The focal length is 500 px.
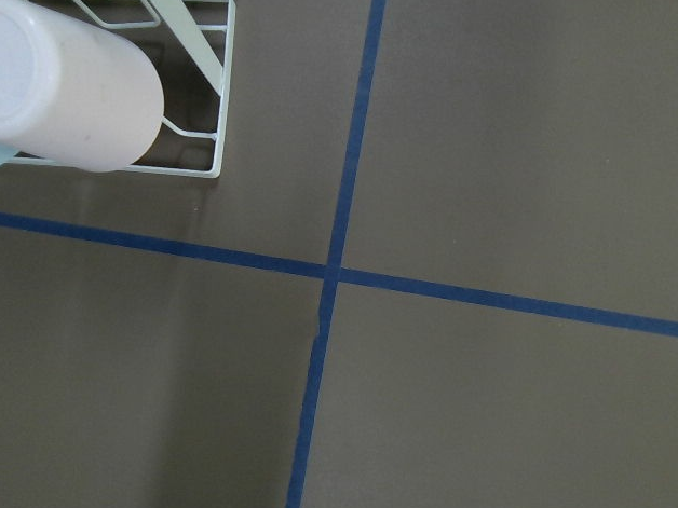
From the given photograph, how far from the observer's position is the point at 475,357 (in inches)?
13.32

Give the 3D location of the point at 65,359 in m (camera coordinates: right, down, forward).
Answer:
(-0.192, 0.074, 0.351)

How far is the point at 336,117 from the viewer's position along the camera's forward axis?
0.35 meters

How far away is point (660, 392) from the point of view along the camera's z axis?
0.33 m

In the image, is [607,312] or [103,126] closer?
[103,126]

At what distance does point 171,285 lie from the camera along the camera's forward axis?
351mm

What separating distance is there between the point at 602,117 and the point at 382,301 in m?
0.20

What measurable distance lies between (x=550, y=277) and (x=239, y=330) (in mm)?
217

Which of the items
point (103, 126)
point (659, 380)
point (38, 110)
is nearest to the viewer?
point (38, 110)

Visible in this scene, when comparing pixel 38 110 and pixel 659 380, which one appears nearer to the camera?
pixel 38 110

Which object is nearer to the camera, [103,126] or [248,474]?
[103,126]

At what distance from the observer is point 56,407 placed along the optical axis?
1.143 ft

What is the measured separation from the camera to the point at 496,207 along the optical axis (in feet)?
1.13

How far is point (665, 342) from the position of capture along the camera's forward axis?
333 mm

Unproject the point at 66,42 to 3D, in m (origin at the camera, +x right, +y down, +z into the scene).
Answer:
(-0.111, -0.086, 0.202)

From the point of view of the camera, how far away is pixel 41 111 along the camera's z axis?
0.20 metres

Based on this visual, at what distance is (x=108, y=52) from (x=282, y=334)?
200 mm

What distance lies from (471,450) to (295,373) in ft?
0.42

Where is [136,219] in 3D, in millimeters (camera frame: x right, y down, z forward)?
(-144, -25, 356)

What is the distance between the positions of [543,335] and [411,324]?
89 millimetres

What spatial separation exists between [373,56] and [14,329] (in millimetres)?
320

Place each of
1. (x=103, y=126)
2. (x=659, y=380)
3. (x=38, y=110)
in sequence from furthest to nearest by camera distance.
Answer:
(x=659, y=380)
(x=103, y=126)
(x=38, y=110)

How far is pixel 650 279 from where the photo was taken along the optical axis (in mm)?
337
